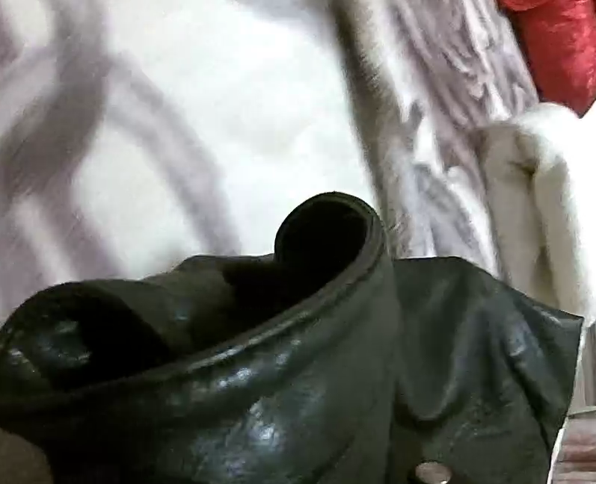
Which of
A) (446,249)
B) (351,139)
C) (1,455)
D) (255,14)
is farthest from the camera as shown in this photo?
(446,249)

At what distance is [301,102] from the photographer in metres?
0.230

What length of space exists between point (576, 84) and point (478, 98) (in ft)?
2.006

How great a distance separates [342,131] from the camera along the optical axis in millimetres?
258

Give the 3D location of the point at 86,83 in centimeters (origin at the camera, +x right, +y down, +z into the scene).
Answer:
(-7.4, -5.7, 14.3)

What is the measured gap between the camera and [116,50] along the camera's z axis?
0.495 ft

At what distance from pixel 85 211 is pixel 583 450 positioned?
1.693m

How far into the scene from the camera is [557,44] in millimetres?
893

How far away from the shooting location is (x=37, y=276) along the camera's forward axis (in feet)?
0.411

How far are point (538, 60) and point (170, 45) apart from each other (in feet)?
3.482

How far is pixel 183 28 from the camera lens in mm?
175

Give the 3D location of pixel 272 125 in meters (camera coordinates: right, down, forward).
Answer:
(-0.012, -0.055, 0.210)

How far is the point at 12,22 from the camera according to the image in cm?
12.2

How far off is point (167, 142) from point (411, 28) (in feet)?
1.038

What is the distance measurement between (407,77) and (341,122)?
133 millimetres

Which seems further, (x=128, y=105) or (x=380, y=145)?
(x=380, y=145)

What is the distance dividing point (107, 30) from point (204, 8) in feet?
0.173

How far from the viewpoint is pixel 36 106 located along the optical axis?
0.423 ft

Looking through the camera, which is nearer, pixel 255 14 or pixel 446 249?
pixel 255 14

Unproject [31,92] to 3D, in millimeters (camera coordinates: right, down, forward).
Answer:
(-87, -51, 128)

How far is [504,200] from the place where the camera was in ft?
1.547

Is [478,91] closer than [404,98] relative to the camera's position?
No

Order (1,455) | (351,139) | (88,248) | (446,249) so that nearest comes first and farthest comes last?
(1,455) → (88,248) → (351,139) → (446,249)
